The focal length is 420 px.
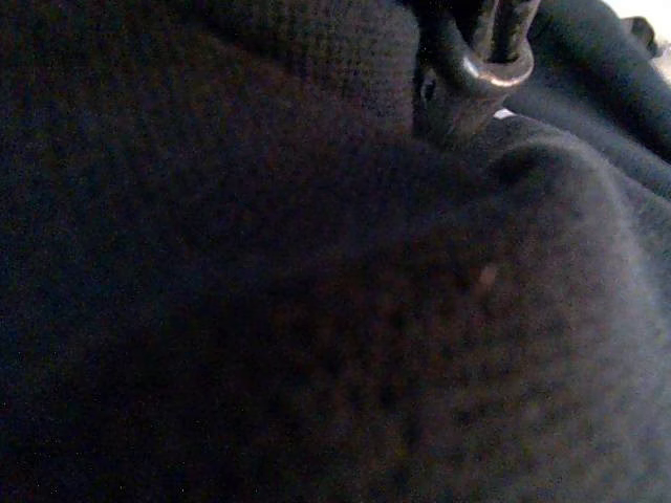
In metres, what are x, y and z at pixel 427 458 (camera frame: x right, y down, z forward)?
(0.012, 0.026, 0.055)

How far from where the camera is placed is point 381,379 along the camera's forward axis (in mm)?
58

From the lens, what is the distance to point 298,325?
0.061 m

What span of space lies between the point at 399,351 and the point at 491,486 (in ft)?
0.068

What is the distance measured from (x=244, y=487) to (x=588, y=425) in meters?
0.049

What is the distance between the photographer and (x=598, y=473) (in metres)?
0.057

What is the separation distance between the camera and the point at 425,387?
0.190 feet

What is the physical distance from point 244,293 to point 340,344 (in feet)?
0.053

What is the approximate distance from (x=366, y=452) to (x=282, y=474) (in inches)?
0.45

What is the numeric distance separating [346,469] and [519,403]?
0.085 ft

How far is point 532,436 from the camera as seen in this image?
5.7 centimetres

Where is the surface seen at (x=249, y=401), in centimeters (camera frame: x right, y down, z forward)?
(-1.2, 1.9, 5.6)

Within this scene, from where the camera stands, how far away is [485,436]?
56 millimetres

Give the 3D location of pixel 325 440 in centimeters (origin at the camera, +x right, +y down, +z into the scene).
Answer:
(-0.2, 2.3, 5.4)

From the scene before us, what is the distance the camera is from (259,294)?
6.3cm

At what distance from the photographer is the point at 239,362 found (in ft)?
0.190

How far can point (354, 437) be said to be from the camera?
54 mm
